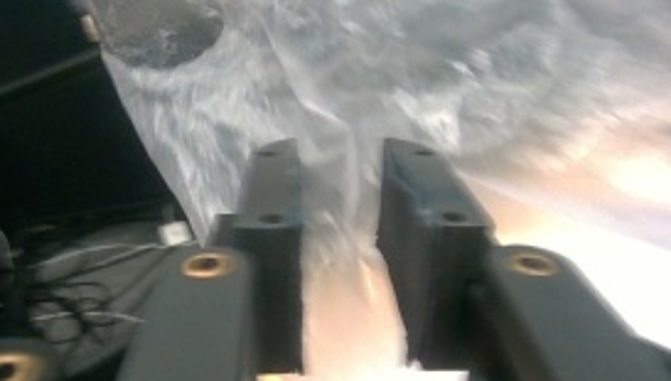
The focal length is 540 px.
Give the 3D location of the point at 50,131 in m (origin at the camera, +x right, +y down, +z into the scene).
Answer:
(-0.840, -0.174, 1.544)

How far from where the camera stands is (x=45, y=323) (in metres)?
1.446

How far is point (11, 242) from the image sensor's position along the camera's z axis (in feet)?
5.334

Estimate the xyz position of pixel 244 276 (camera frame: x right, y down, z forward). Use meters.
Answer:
(-0.013, 0.012, 0.076)

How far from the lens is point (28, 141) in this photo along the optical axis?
156.0 centimetres

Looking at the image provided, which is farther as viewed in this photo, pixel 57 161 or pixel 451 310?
pixel 57 161

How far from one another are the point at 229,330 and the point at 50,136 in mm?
1713

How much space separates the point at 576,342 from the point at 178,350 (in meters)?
0.047

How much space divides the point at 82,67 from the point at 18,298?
0.942 metres

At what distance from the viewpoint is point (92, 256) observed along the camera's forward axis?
1.688m

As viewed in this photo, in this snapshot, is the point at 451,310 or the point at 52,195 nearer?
the point at 451,310

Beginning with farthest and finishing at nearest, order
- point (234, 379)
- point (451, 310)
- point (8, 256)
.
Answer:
point (8, 256), point (451, 310), point (234, 379)

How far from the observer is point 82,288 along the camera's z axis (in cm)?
156.4

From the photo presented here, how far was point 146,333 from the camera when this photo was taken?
0.064 m

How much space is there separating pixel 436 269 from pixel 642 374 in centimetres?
3.2

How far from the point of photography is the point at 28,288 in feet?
5.045

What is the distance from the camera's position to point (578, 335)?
0.209 feet

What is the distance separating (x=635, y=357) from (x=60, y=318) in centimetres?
165.5

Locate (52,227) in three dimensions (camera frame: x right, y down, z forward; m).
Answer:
(-0.964, 0.125, 1.770)

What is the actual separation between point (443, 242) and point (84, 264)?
1.795m

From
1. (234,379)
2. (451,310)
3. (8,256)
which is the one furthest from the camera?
(8,256)

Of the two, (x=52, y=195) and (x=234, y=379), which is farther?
(x=52, y=195)

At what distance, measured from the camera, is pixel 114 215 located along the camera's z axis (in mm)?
1725
